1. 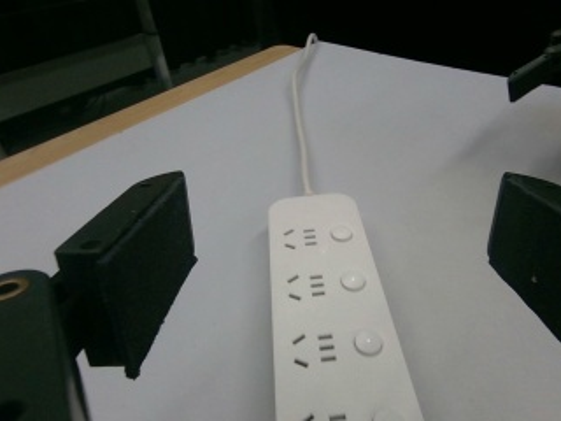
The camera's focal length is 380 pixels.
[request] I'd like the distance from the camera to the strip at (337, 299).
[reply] 8.8 inches.
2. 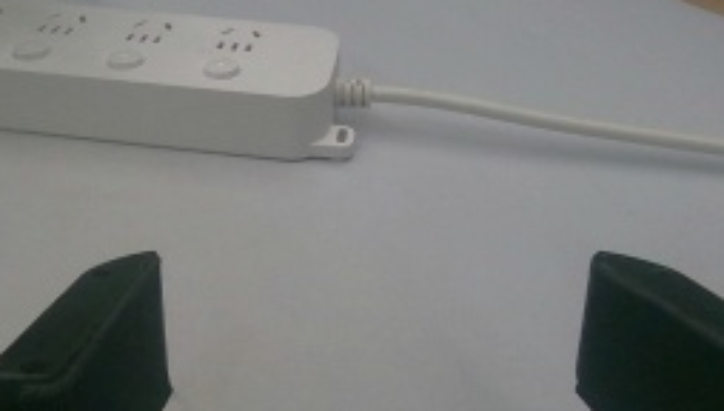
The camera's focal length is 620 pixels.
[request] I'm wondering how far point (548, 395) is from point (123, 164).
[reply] 7.2 inches.
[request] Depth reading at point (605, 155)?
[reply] 11.4 inches.
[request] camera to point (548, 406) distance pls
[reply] 7.2 inches.
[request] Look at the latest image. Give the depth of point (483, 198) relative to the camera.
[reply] 10.1 inches.
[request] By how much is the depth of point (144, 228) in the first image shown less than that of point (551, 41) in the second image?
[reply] 11.8 inches.
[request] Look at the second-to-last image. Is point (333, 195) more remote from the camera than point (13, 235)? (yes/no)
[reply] No.
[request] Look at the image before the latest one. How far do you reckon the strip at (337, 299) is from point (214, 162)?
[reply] 9.3 inches.
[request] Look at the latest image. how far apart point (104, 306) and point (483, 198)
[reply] 7.8 inches.
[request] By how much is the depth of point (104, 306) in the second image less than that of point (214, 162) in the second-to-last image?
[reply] 13.1 inches.
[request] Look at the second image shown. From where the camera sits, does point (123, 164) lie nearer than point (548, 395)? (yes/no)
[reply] No.
